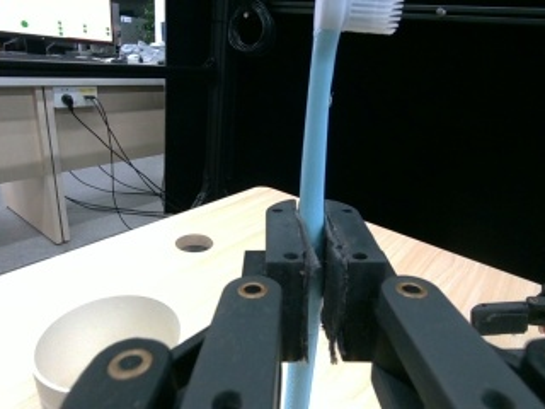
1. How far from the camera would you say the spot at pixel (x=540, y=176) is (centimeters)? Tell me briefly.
Approximately 94.1 centimeters.
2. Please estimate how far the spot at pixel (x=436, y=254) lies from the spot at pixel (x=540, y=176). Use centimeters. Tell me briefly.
It's about 64.2 centimeters.
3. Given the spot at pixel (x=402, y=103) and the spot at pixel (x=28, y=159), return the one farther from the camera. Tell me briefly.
Farther: the spot at pixel (x=28, y=159)
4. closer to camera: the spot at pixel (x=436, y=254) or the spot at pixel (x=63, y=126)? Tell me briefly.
The spot at pixel (x=436, y=254) sits closer.
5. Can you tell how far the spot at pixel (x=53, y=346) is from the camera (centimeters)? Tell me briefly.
The spot at pixel (x=53, y=346) sits about 20.7 centimeters away.
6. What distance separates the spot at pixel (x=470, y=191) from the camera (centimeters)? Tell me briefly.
Approximately 104.6 centimeters.
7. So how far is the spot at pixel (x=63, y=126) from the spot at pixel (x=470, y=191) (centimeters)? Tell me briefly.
I get 146.2 centimeters.
